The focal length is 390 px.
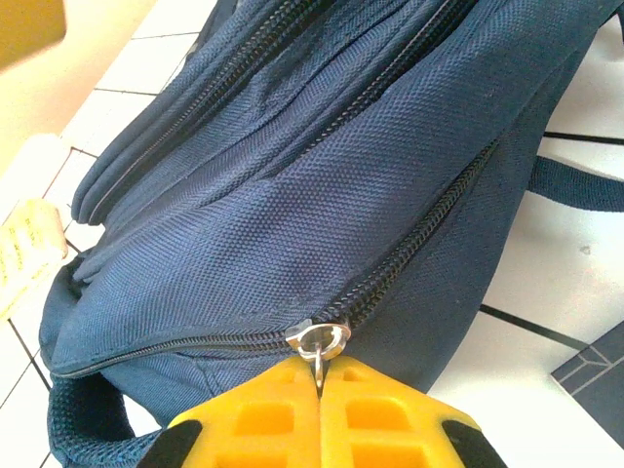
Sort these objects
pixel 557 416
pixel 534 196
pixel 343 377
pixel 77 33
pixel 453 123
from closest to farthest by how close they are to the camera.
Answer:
pixel 343 377
pixel 453 123
pixel 557 416
pixel 534 196
pixel 77 33

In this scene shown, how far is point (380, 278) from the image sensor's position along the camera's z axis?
0.329ft

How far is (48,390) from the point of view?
0.319 m

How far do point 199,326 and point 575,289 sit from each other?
15.6 centimetres

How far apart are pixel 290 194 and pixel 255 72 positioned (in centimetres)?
3.8

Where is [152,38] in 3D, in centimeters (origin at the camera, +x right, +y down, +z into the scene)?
(-23.2, -29.1, 55.7)

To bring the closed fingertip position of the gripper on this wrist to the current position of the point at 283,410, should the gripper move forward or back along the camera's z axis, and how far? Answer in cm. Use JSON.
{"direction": "back", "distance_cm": 2.3}

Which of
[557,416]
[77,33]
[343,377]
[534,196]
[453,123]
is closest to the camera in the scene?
[343,377]

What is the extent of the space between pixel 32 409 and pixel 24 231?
0.672 ft

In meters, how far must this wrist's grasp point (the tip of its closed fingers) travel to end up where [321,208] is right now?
0.042

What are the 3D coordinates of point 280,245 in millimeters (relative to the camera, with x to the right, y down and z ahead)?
(-8, 2, 97)

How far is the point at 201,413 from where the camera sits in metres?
0.066

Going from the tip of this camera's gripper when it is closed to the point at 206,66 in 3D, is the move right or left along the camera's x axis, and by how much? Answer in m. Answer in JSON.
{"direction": "left", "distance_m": 0.031}

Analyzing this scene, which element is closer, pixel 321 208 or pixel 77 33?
pixel 321 208

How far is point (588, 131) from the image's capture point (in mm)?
190

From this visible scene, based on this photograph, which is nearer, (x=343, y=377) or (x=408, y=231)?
(x=343, y=377)

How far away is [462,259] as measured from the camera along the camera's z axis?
132 millimetres

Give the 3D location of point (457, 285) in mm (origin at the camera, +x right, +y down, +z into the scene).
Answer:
(51, 16, 133)

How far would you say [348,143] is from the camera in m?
0.096

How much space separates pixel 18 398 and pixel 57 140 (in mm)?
337

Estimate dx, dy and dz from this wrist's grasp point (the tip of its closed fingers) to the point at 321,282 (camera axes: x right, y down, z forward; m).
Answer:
(0.000, -0.023, 0.003)

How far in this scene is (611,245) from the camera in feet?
0.538

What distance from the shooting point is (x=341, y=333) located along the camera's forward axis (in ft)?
0.302

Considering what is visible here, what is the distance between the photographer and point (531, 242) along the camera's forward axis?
18.1 centimetres

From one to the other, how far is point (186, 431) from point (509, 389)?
14.7 centimetres

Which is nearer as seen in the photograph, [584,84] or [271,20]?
[271,20]
